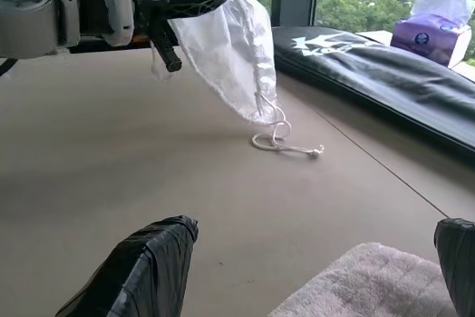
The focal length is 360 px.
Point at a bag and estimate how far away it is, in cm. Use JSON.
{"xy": [233, 46], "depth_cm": 35.1}
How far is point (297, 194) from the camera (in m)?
0.32
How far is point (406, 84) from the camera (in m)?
0.46
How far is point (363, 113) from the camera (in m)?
0.46
